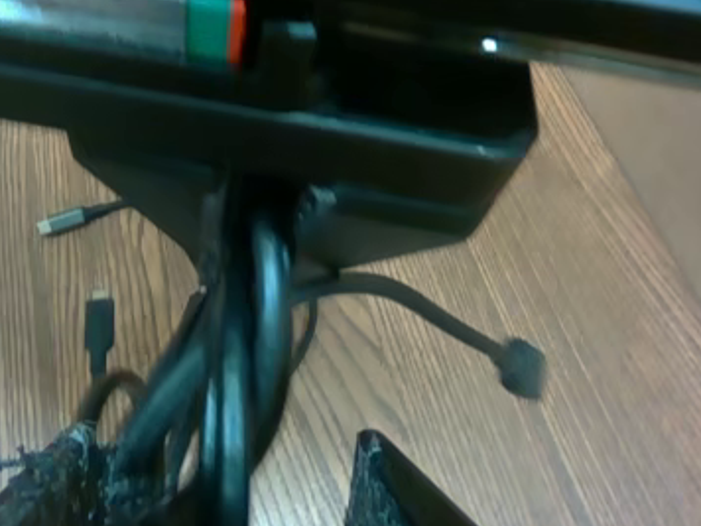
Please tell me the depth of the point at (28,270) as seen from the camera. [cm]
approximately 35.2 cm
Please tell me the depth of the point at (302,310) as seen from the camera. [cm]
approximately 40.2 cm
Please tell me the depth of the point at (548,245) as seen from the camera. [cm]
approximately 49.4 cm
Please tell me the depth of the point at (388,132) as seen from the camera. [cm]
approximately 6.7 cm
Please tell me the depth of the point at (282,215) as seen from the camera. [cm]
approximately 8.6 cm
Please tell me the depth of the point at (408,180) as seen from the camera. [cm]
approximately 7.2 cm
